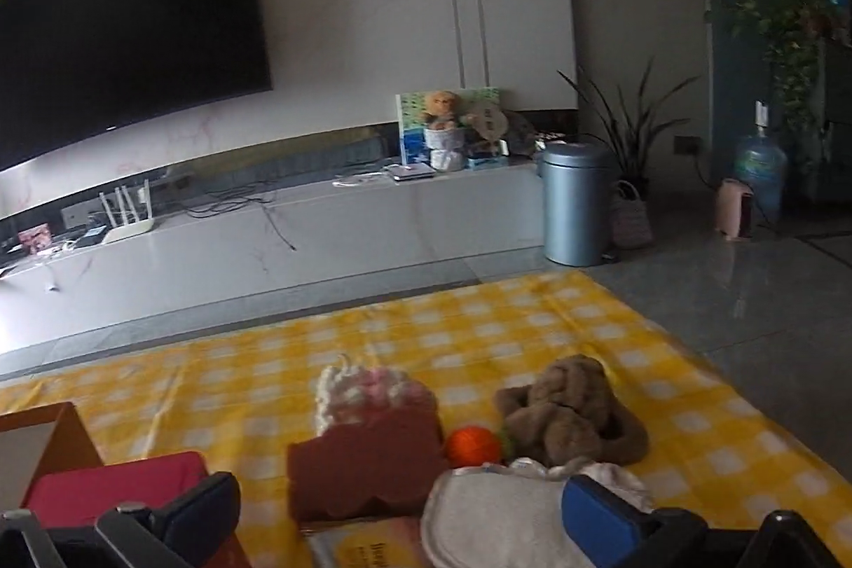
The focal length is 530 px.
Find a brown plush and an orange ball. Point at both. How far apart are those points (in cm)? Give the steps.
Brown plush: pixel (572, 414), depth ≈ 36.6 cm
Orange ball: pixel (471, 446), depth ≈ 34.8 cm
Gap in the image plane ≈ 7.9 cm
Depth gap = 36.6 - 34.8 = 1.8 cm
Distance = √(gap in the image plane² + depth gap²) = √(7.9² + 1.8²) = 8.1 cm
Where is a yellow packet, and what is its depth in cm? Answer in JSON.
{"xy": [369, 555], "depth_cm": 29.8}
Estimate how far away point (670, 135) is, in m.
2.009
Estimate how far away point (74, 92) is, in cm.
139.6
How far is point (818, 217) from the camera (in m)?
2.015
